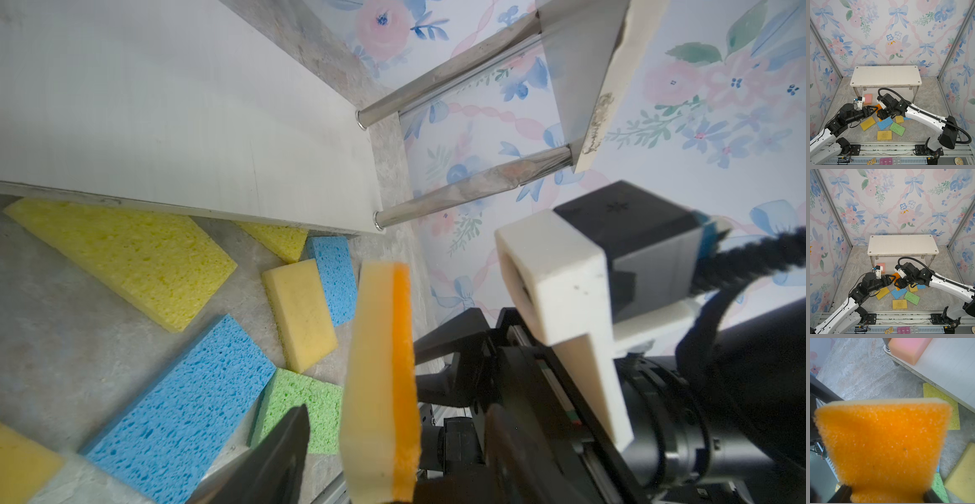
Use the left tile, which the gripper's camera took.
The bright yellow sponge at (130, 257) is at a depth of 0.21m.
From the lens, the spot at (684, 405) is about 0.13m away.
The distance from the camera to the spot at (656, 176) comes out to 0.58m.
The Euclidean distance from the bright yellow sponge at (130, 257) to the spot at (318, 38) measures 0.49m.
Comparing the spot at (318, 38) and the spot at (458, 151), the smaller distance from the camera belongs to the spot at (318, 38).
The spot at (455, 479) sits 0.11m from the camera.
